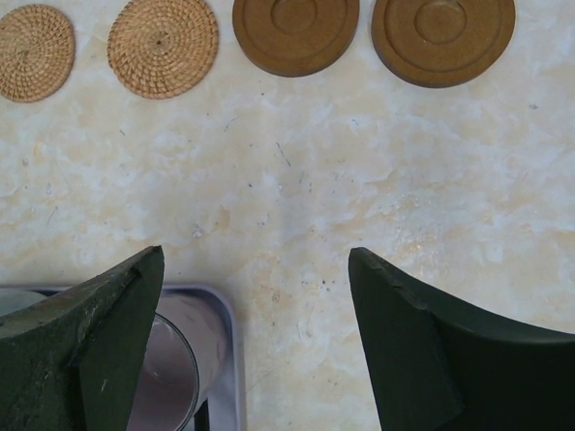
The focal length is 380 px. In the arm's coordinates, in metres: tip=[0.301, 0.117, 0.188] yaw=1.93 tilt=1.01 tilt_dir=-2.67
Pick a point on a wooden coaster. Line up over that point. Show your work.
Wooden coaster: at (442, 26)
Where the gripper would land: (294, 251)
Gap right in the image ≈ 0.124 m
Gap up in the image ≈ 0.183 m
Image right, in the arm's axes = (cos(yaw), sin(yaw)) = (cos(1.93), sin(1.93)) = (-0.352, 0.936)
Image up, in the arm's axes = (-sin(yaw), cos(yaw)) = (-0.936, -0.352)
Move = gap right × image right + gap up × image up = 0.124 × (-0.352, 0.936) + 0.183 × (-0.936, -0.352) = (-0.215, 0.052) m
New position = tip + move = (0.301, 0.117) + (-0.215, 0.052) = (0.086, 0.169) m
Distance to move = √((-0.215)² + 0.052²) = 0.221 m
Already lined up (within 0.02 m)? 0.221 ≥ 0.02, so no
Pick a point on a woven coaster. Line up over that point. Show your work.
Woven coaster: at (163, 39)
Where the gripper would land: (294, 251)
Gap right in the image ≈ -0.118 m
Gap up in the image ≈ 0.192 m
Image right, in the arm's axes = (cos(yaw), sin(yaw)) = (cos(1.93), sin(1.93)) = (-0.352, 0.936)
Image up, in the arm's axes = (-sin(yaw), cos(yaw)) = (-0.936, -0.352)
Move = gap right × image right + gap up × image up = -0.118 × (-0.352, 0.936) + 0.192 × (-0.936, -0.352) = (-0.138, -0.178) m
New position = tip + move = (0.301, 0.117) + (-0.138, -0.178) = (0.163, -0.061) m
Distance to move = √((-0.138)² + (-0.178)²) = 0.225 m
Already lined up (within 0.02 m)? 0.225 ≥ 0.02, so no
